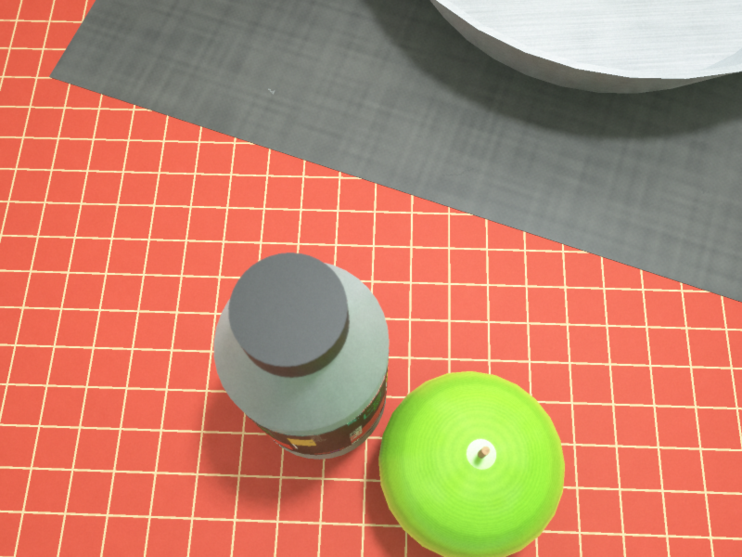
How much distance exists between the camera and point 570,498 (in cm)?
27.0

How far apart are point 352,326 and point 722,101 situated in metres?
0.228

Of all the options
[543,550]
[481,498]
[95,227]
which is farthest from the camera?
[95,227]

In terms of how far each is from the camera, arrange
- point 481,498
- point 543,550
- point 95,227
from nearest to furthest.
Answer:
1. point 481,498
2. point 543,550
3. point 95,227

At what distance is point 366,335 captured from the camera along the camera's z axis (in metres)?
0.203

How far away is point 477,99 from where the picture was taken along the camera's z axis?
32.9cm

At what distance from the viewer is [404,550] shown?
26.4 centimetres

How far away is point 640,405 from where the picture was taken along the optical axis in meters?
0.281

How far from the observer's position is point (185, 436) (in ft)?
0.916

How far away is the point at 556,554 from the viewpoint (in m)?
0.263

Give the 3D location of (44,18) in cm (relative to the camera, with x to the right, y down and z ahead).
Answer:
(-15.7, -12.5, 34.7)

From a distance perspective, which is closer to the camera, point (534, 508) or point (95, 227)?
point (534, 508)

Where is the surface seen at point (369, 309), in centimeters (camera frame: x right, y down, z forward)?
(0.0, 0.9, 20.9)

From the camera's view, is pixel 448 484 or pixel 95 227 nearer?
pixel 448 484

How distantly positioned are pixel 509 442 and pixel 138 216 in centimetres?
18.4

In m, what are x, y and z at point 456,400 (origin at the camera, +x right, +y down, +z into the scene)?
(0.027, 0.039, 0.230)

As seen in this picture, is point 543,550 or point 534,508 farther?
point 543,550

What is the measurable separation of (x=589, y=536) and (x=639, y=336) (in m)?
0.080

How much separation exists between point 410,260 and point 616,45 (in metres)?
0.142

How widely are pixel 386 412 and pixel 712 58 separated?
0.219 m

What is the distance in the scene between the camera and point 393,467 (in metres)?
0.231

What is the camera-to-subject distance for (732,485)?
0.271 metres

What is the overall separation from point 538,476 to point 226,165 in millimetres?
186
